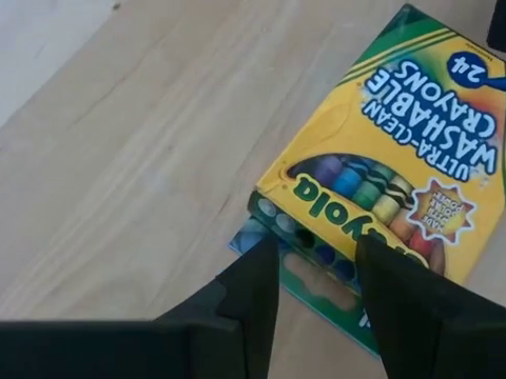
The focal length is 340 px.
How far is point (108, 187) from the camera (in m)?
0.135
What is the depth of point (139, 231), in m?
0.131
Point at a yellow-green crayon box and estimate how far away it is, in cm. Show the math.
Pixel: (399, 167)
Edge pixels: (317, 108), (500, 215)
Span in pixels = √((500 − 317)² + (215 − 108)²) = 212 px
Actual span ≈ 7.4 cm
Distance from the camera = focal length × actual span / span in pixels = 340 × 7.4 / 212 = 11.9 cm
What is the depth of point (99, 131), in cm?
14.2
